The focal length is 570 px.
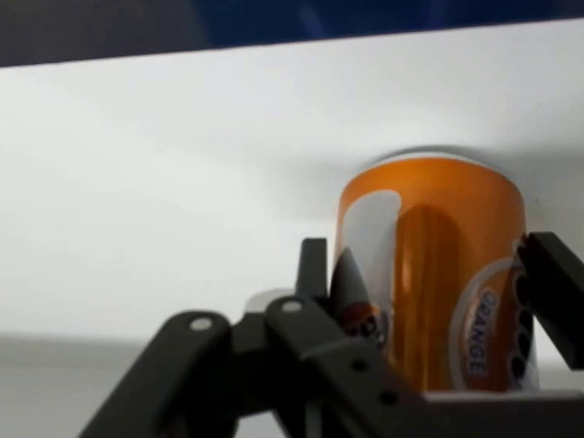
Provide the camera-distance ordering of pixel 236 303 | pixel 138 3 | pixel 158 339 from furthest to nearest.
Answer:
pixel 236 303
pixel 138 3
pixel 158 339

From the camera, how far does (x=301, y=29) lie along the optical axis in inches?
5.60

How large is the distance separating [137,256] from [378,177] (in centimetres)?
14.2

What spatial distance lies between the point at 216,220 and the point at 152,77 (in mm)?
77

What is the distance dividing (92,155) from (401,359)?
0.408 ft

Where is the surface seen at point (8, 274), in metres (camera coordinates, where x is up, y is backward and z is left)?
(-0.029, -0.311, 0.149)

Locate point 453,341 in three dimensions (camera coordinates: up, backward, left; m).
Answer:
(-0.029, -0.134, -0.038)

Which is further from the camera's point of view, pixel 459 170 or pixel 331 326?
pixel 459 170

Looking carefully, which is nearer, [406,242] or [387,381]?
[387,381]

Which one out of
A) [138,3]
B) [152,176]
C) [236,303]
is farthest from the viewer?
[236,303]

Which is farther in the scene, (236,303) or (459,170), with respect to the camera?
(236,303)

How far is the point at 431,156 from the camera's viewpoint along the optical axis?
0.16m

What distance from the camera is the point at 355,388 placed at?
0.298 ft

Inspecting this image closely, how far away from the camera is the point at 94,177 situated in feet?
0.69

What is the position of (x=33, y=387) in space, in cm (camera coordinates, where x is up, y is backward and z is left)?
(-13.4, -46.9, 20.5)

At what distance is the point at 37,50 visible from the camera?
0.17 meters

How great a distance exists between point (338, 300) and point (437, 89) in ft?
0.20

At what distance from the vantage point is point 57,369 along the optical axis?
47.3cm

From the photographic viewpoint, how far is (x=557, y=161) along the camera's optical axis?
0.16 meters

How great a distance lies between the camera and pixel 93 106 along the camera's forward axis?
17.4 cm

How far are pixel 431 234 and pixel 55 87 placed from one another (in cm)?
11.4

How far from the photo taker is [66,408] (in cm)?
45.4
